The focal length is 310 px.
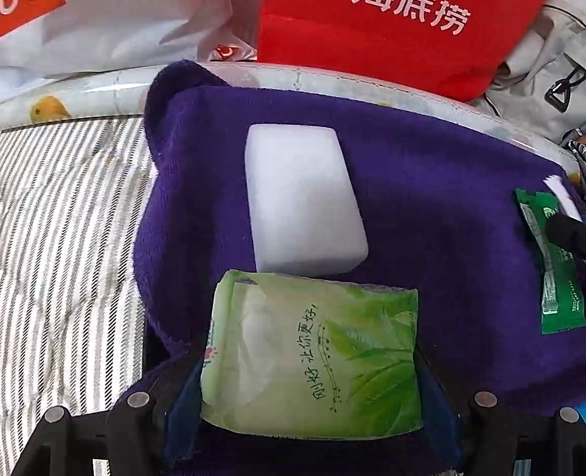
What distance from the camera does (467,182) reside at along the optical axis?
211 mm

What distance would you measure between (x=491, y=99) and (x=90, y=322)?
428 millimetres

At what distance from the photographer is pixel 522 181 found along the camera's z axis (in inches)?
8.56

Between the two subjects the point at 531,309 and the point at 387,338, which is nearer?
the point at 387,338

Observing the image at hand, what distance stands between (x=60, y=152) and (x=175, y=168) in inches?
4.81

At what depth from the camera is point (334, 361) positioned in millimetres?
91

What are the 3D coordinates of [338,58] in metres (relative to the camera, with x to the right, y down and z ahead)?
(0.036, -0.153, 0.232)

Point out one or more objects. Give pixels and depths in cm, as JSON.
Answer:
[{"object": "purple towel", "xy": [444, 218], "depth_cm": 19.4}, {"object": "white sponge", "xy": [301, 203], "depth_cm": 14.4}, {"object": "green tissue pack", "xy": [316, 354], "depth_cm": 9.2}]

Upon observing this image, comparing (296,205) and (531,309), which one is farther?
(531,309)

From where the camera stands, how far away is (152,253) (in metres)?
0.122

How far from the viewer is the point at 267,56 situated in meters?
0.237

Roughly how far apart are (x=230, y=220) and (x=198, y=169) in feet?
0.109

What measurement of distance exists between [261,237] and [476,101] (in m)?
0.324

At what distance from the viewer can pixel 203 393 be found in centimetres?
8.4

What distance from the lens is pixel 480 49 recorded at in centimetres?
20.4

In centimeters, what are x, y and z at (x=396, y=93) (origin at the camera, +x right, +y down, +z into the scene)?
(7.2, -10.4, 19.7)

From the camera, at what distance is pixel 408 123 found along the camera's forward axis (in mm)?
192

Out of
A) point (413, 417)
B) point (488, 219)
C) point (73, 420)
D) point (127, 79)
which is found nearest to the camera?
point (73, 420)
